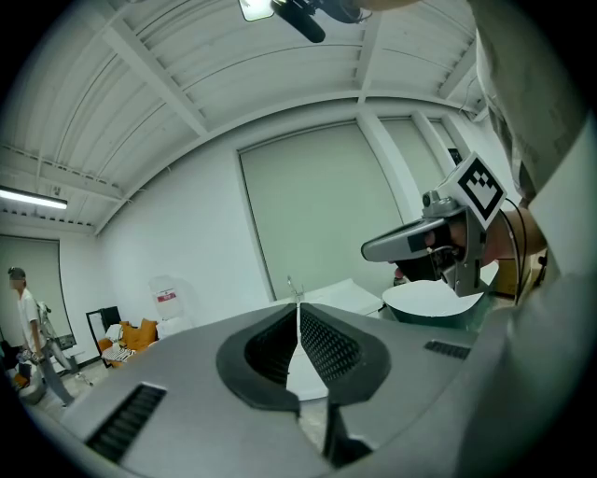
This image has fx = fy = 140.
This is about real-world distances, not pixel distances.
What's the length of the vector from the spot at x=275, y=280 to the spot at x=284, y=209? Approximately 74 cm.
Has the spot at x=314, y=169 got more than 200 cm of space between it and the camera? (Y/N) N.
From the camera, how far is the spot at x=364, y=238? Approximately 138 cm.
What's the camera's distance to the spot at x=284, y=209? Approximately 146 cm.
